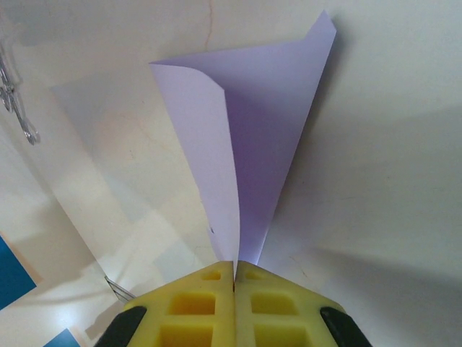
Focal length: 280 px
Operator: If you want to line up with the paper at pixel (271,144), is it a left or a right move?
Robot: right
Operator: With 0.9 centimetres more along my pointing direction, would I still be short of the paper at pixel (271,144)? (Y/N)
Robot: Y
Operator: wrist view, how much up or down to line the jaws with the paper at pixel (271,144), in cm?
Robot: 3.8 up
